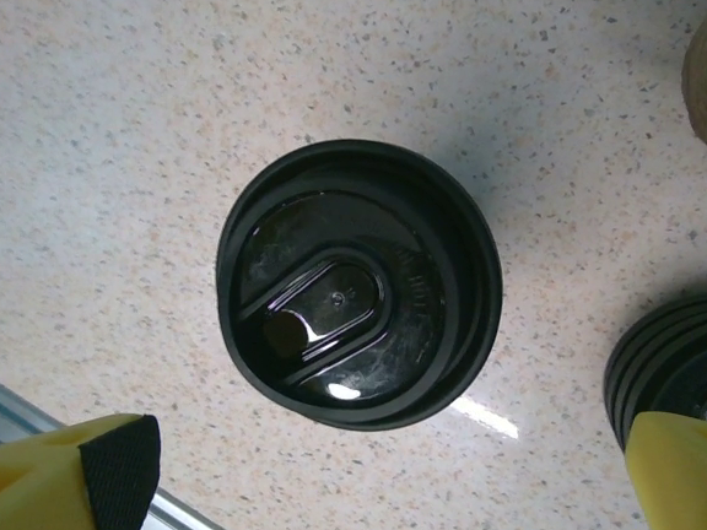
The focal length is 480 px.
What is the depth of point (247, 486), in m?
0.303
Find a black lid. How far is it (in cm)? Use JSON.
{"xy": [359, 275], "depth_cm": 13.1}
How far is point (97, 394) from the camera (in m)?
0.323
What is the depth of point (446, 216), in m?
0.129
